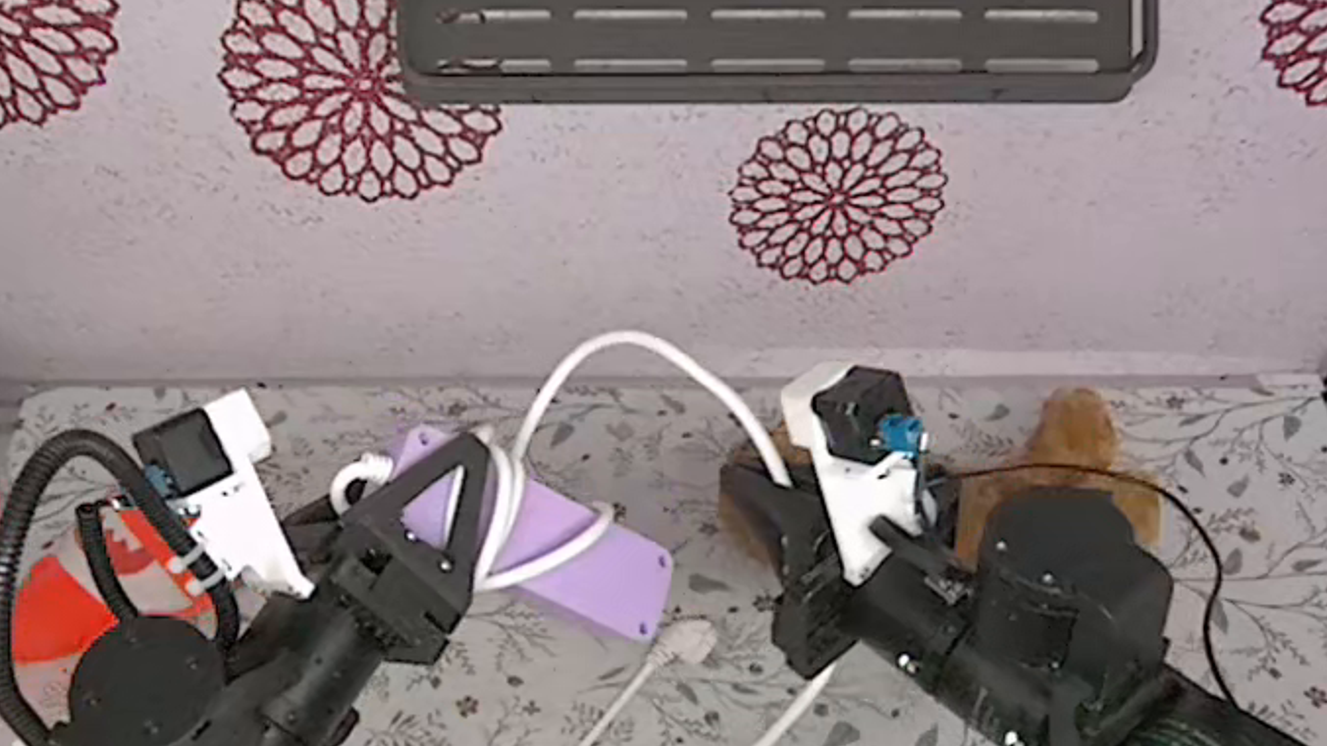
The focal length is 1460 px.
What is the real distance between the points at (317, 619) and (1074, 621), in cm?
30.7
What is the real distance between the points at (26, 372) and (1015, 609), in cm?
97.5
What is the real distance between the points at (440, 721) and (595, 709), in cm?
11.0
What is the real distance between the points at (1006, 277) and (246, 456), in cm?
80.0
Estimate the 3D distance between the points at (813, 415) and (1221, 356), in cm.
81.3
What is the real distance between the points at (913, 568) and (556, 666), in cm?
47.2
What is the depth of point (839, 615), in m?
0.655
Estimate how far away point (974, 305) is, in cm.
123.0
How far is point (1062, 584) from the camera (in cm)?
53.4
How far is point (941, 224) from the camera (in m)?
1.174
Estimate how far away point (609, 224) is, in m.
1.170
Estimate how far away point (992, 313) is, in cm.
123.8
